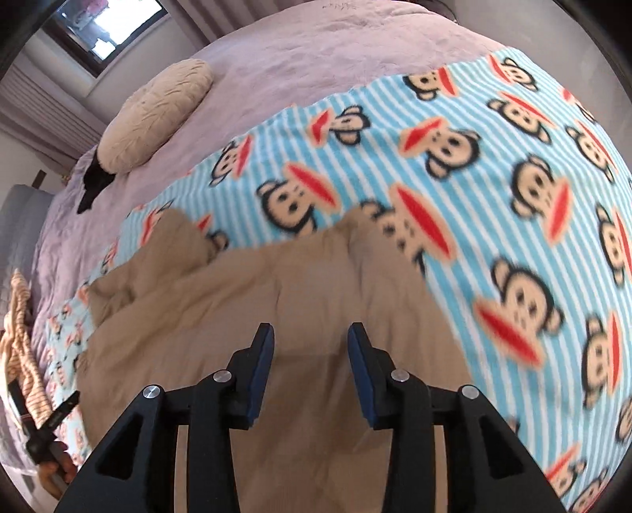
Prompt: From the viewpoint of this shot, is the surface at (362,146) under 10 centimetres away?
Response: No

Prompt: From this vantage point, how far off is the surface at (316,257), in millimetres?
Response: Estimated at 194 millimetres.

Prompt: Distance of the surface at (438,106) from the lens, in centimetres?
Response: I'd estimate 19.6 centimetres.

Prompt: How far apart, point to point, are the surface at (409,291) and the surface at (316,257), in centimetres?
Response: About 7.7 centimetres, straight-line.

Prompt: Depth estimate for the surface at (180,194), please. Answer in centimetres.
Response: About 30.6 centimetres from the camera.

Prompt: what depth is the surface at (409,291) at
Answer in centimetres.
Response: Roughly 16.1 centimetres from the viewpoint.

